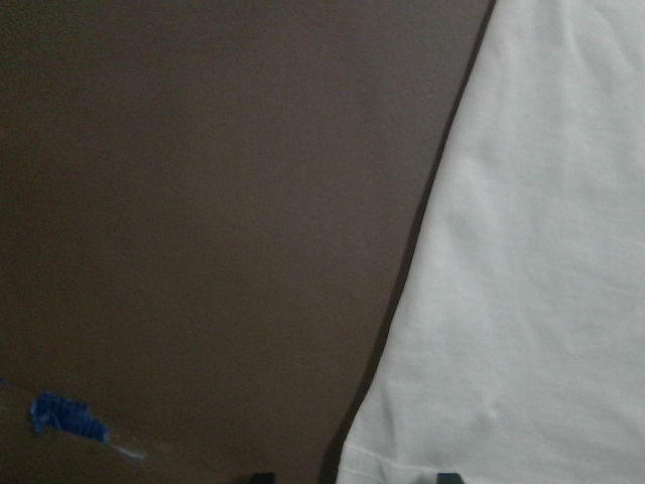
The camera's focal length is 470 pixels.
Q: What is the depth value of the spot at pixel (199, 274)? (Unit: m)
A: approximately 0.152 m
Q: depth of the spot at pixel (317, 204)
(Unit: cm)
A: approximately 15.4 cm
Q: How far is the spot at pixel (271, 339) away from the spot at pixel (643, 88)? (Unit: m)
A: approximately 0.154 m
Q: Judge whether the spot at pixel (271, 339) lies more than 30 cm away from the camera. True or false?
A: false
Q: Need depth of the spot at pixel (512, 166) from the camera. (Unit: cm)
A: approximately 15.9 cm
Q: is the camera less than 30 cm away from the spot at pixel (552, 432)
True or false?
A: true
